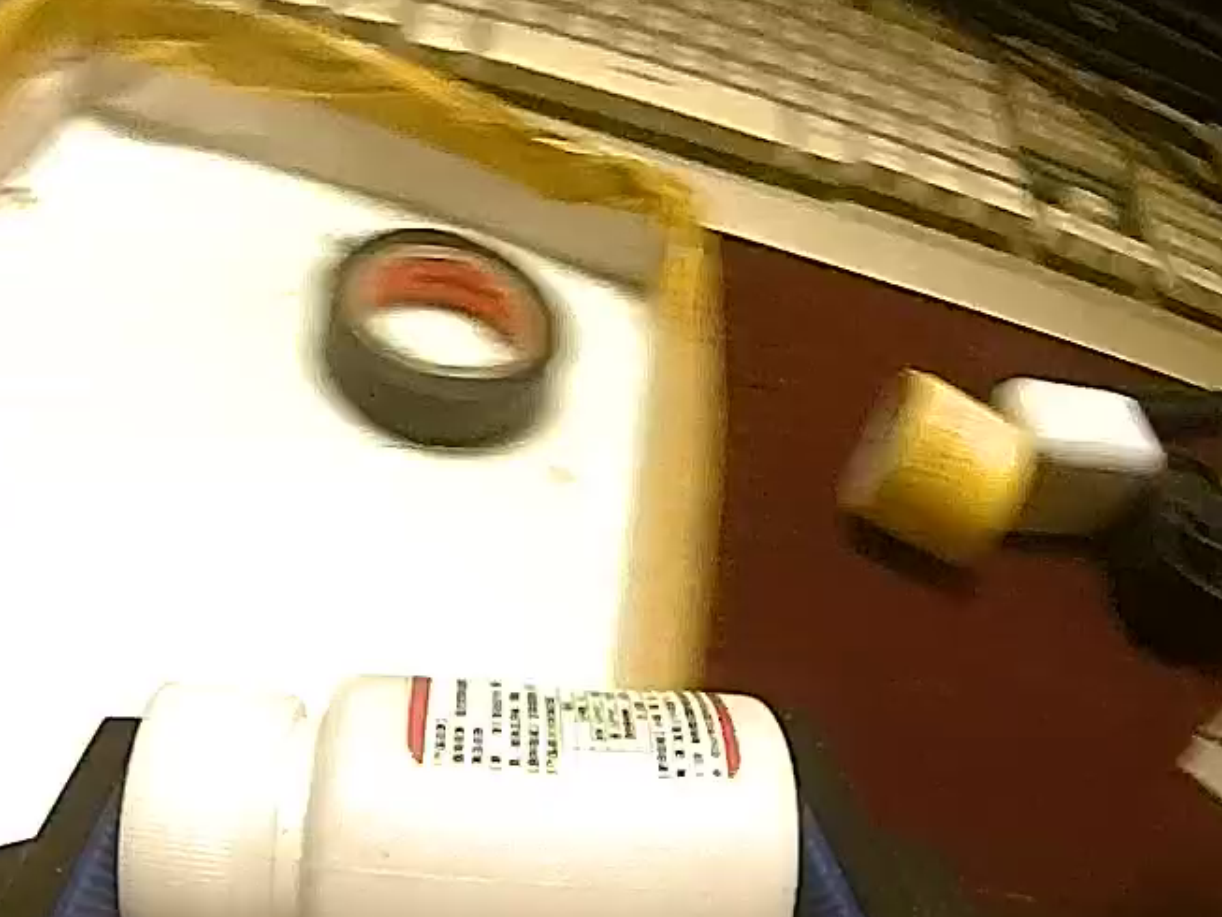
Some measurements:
Imagine walking toward the camera from a point far beyond both objects along its line of sight. Which would you reach second, the black tape roll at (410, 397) or the white pill bottle at (463, 852)?
The white pill bottle.

Starting at the middle of the photo, does the path to the black tape roll head away from or towards the right border?
Away from.

Suppose the black tape roll gets flicked horizontally so it crosses the whole picture before leaving. Does it go right or left?
Right.

Suppose a depth sensor read the black tape roll as exactly as far away as the white pill bottle at (463, 852), and the reading for the white pill bottle at (463, 852) was accurate. Was the reading for the black tape roll too high or too low?
Too low.

